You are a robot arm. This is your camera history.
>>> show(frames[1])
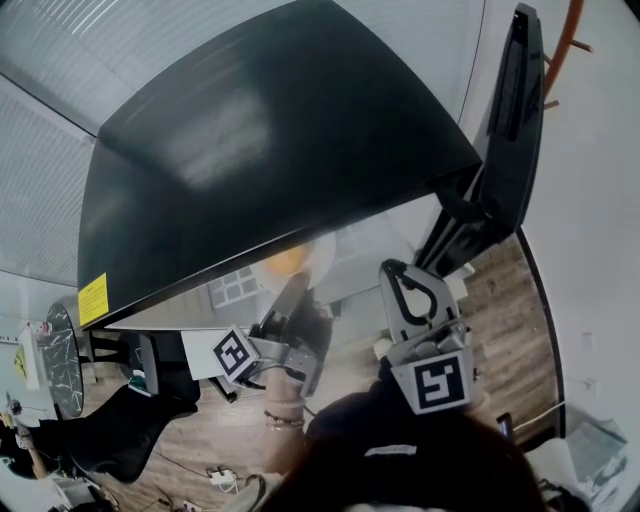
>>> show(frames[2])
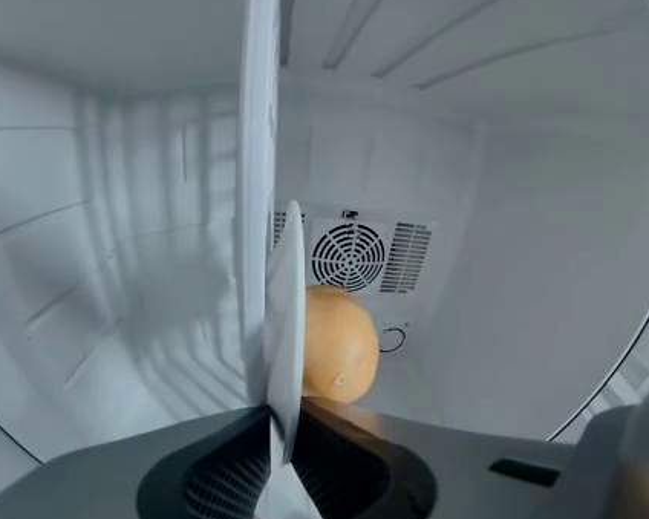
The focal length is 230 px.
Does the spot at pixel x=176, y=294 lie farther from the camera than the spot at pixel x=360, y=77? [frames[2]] yes
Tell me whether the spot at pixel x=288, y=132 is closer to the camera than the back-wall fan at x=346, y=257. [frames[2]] yes
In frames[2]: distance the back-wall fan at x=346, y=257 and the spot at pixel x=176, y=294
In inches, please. 7.9
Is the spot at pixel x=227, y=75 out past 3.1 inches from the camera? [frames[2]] yes
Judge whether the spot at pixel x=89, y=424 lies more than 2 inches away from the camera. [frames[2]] yes
